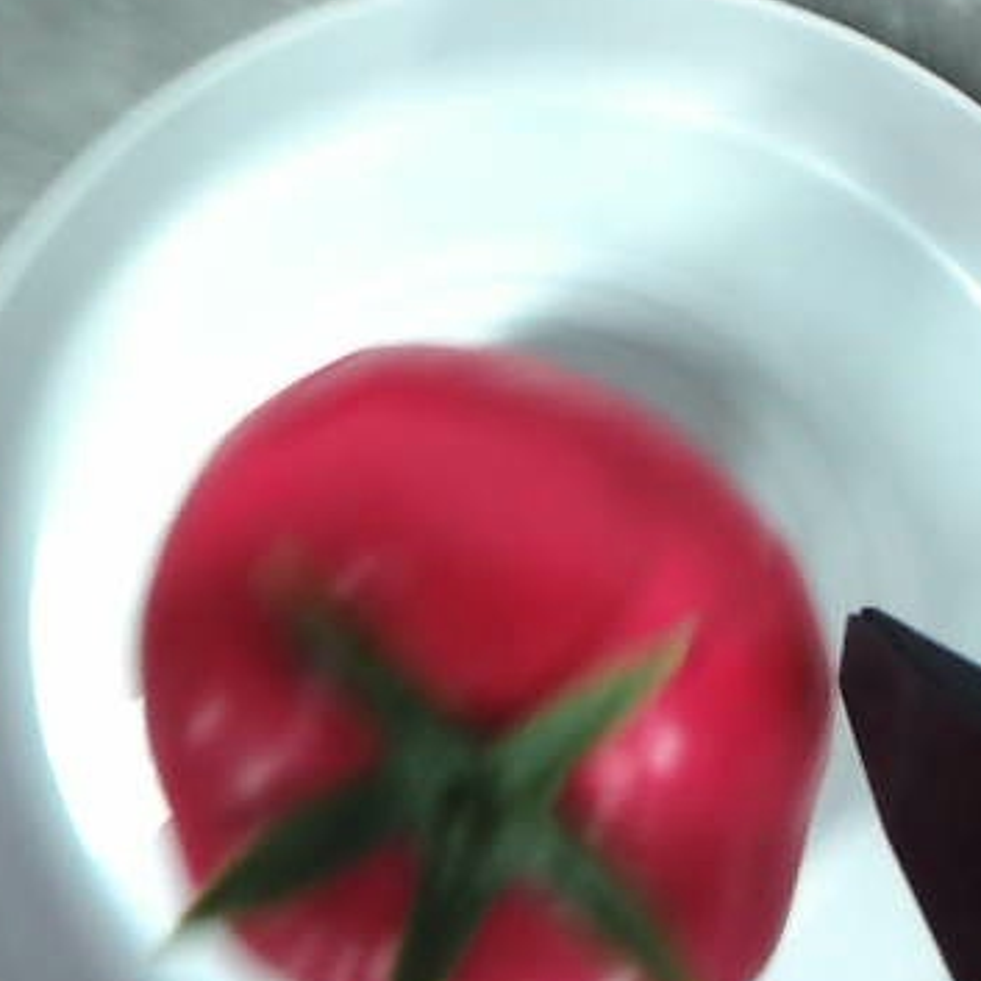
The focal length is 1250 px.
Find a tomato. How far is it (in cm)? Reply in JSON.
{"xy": [473, 534], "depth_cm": 12.0}
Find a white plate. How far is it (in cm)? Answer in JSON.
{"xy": [676, 187], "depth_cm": 18.3}
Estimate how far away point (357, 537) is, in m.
0.122
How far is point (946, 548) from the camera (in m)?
0.169
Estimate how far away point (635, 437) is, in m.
0.130
